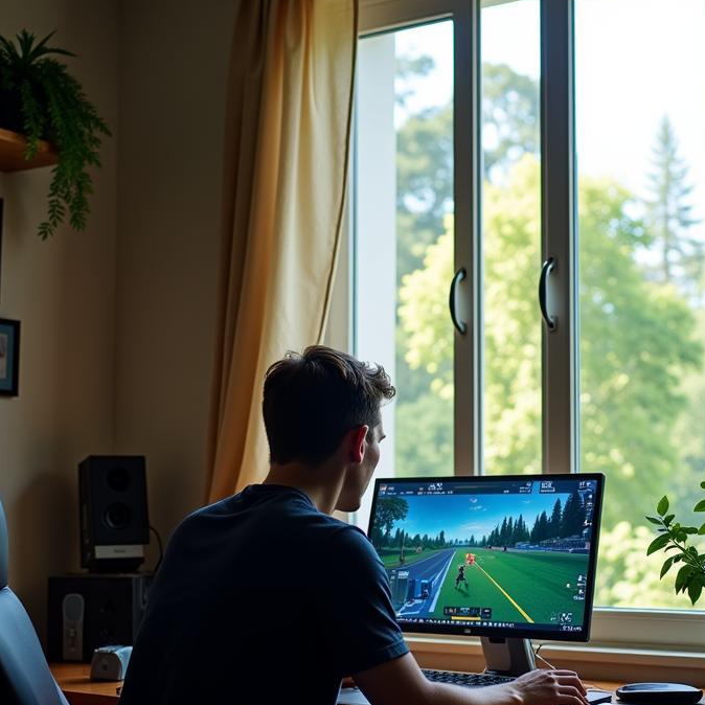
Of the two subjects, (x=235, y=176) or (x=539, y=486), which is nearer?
(x=539, y=486)

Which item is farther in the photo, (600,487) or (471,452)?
(471,452)

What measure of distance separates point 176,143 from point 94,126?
0.31 m

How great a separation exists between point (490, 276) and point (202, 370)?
894 millimetres

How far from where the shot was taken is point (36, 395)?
11.4 feet

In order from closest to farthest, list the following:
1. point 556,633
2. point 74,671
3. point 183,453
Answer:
point 556,633 < point 74,671 < point 183,453

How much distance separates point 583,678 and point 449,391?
850mm

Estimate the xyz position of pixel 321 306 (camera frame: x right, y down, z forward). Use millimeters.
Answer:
(-82, -122, 3203)

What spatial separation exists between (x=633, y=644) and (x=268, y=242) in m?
1.43

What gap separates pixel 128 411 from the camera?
3.67m

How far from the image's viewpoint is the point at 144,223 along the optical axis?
3708 mm

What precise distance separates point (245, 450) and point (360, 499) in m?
1.07

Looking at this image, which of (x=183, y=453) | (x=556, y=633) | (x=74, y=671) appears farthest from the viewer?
(x=183, y=453)

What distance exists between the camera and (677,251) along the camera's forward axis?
10.4 feet

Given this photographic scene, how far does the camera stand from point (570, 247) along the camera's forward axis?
2955 mm

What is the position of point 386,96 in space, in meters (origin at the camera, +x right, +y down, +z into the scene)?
(0.10, -0.74, 3.47)

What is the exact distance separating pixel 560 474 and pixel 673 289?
3.56 feet

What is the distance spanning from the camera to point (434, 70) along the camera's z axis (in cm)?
331

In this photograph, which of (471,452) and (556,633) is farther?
(471,452)

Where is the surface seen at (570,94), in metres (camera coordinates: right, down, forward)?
(0.55, -0.65, 3.01)

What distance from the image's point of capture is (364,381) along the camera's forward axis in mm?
2047

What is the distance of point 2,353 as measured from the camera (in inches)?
132

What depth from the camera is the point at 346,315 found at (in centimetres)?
335
